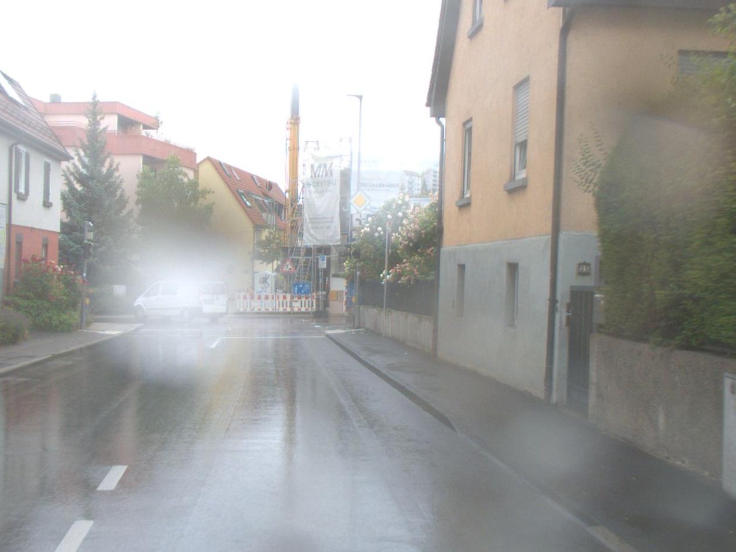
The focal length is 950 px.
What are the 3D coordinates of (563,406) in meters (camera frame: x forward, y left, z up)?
(11.76, -2.37, -1.51)

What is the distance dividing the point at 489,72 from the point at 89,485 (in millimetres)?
11027

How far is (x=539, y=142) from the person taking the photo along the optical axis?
13.1m

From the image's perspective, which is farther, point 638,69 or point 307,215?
point 307,215

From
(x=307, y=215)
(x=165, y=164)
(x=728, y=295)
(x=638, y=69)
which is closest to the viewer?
(x=728, y=295)

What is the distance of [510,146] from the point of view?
48.0 ft

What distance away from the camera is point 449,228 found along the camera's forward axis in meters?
19.5

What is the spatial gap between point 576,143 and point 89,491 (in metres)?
7.36

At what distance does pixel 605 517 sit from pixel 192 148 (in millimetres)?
66239

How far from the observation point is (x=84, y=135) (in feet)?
195

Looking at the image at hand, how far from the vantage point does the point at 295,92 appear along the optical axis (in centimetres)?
5864

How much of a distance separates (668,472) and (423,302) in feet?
48.3

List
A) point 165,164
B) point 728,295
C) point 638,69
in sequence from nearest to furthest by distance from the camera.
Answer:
point 728,295 → point 638,69 → point 165,164

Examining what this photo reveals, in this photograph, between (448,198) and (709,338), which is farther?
(448,198)

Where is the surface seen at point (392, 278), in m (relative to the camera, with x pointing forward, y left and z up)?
(28.65, -0.70, -0.06)

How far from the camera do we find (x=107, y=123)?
62.3m

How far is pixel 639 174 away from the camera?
887cm

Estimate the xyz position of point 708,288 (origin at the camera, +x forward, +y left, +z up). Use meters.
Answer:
(7.71, -2.68, -0.10)

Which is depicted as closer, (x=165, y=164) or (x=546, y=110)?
(x=546, y=110)

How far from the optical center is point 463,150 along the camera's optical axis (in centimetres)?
1817

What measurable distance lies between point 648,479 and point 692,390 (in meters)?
0.92

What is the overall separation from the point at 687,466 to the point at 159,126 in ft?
198

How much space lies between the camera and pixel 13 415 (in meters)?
30.7
